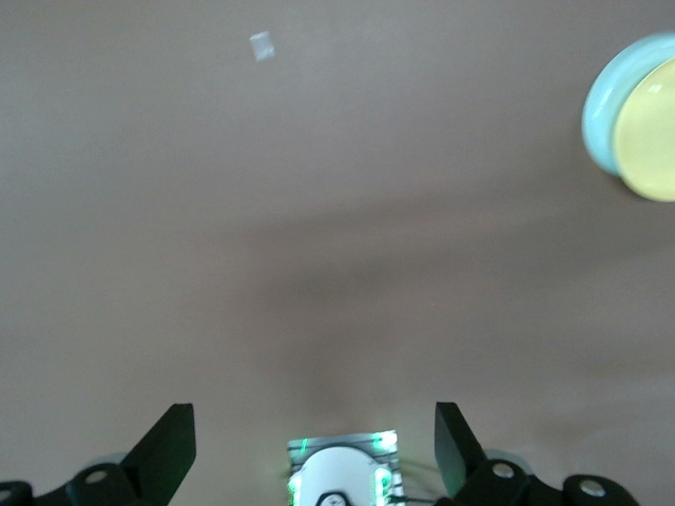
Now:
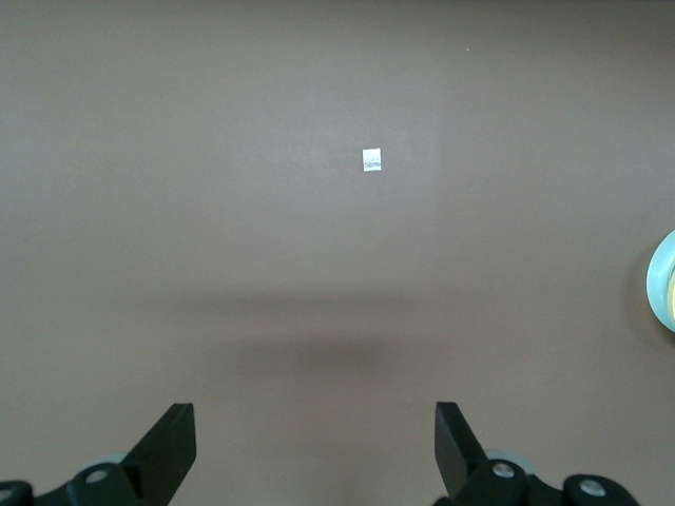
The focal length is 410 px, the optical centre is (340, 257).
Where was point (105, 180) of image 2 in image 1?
[19, 120]
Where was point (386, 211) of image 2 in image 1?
[290, 99]
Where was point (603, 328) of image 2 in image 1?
[541, 183]
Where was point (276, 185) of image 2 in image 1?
[176, 93]
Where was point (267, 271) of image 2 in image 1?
[191, 181]
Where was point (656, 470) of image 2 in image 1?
[608, 315]
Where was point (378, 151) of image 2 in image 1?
[266, 34]
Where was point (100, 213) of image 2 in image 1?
[27, 153]
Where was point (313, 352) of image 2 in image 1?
[254, 251]
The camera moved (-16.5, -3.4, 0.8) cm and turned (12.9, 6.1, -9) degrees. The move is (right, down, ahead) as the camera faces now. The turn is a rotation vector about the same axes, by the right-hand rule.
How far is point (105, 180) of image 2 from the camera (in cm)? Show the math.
In image 1: (19, 120)
Lens distortion: small
Without the rotation = (19, 120) rotated by (-12.9, -6.1, 9) degrees = (-14, 157)
Parallax in x = -14 - 105 = -119 px
Pixels from centre = -14 - 340 = -354 px
Depth = (focal length × move right - pixels from centre × move ahead) / parallax = (410 × (-16.5) - (-354) × 0.8) / (-119) = (-6765 - (-283.2)) / (-119) = -6481.8 / (-119) = 54.5 cm
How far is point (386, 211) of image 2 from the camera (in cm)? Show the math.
In image 1: (290, 99)
Lens distortion: small
Without the rotation = (290, 99) rotated by (-12.9, -6.1, 9) degrees = (267, 187)
Parallax in x = 267 - 386 = -119 px
Pixels from centre = 267 - 340 = -73 px
Depth = (focal length × move right - pixels from centre × move ahead) / parallax = (410 × (-16.5) - (-73) × 0.8) / (-119) = (-6765 - (-58.4)) / (-119) = -6706.6 / (-119) = 56.4 cm
